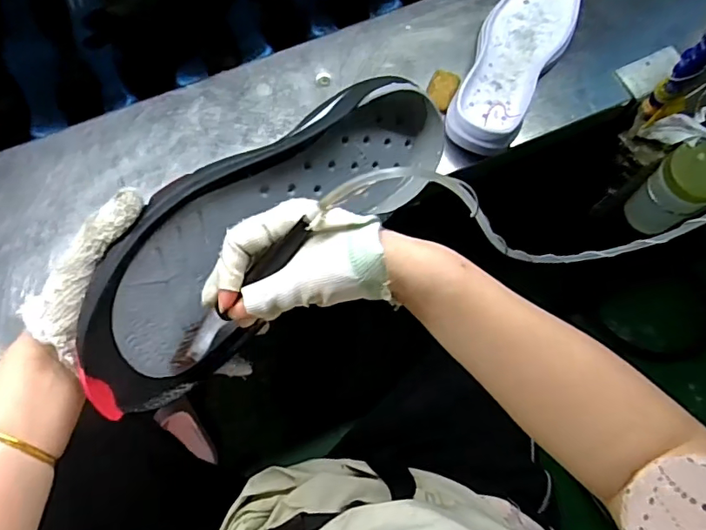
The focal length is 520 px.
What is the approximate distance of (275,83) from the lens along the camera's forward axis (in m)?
0.62

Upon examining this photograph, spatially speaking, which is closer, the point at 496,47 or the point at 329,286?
the point at 329,286

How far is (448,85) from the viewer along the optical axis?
2.028 feet

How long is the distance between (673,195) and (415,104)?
0.39m

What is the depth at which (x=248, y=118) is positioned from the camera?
1.976 feet

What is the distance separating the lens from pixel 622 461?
1.018 ft

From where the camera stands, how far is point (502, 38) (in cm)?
62.6

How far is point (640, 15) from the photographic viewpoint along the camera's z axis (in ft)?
2.35

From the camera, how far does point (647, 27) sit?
27.63 inches

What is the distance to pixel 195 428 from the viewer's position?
3.703 feet

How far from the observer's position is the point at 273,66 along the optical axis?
2.071 feet

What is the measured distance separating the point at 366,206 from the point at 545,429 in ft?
0.74

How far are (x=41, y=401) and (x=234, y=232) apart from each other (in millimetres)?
164

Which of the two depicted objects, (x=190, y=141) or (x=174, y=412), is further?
(x=174, y=412)

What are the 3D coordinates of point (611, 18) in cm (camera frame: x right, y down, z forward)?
(35.2, -33.6, 71.2)

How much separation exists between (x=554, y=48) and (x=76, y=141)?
0.57 metres

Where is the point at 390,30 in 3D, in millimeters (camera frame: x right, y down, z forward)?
(47, -295, 649)

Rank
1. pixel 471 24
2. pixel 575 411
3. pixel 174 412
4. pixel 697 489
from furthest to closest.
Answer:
pixel 174 412 → pixel 471 24 → pixel 575 411 → pixel 697 489

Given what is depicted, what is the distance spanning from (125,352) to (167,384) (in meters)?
0.04

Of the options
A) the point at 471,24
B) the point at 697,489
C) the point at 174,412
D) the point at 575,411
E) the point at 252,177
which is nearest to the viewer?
the point at 697,489

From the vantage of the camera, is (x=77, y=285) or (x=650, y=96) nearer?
(x=77, y=285)

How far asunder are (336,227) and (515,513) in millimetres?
338

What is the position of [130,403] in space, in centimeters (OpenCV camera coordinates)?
(-15.2, 9.4, 35.6)
